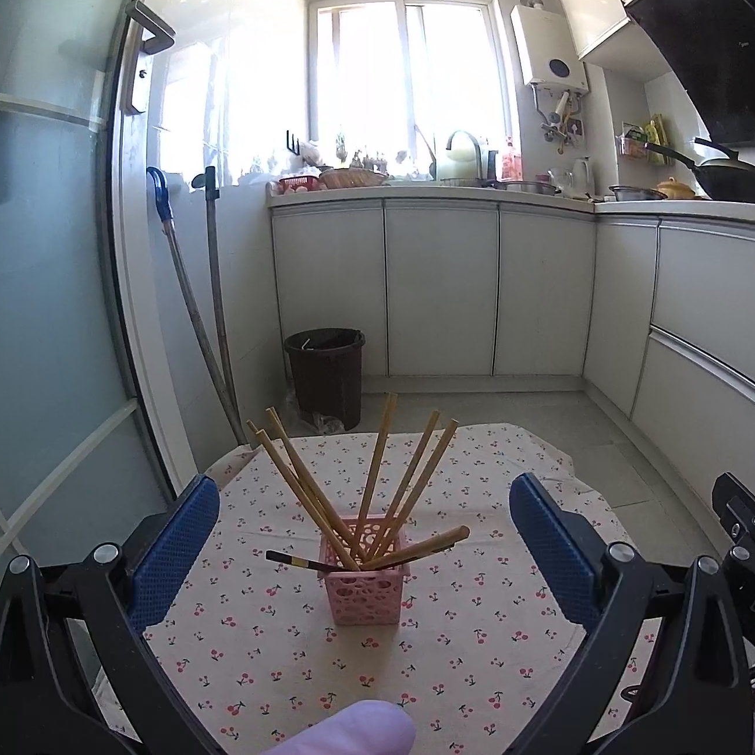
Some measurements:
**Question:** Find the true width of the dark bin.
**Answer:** 0.213 m

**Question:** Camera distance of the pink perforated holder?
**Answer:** 0.283 m

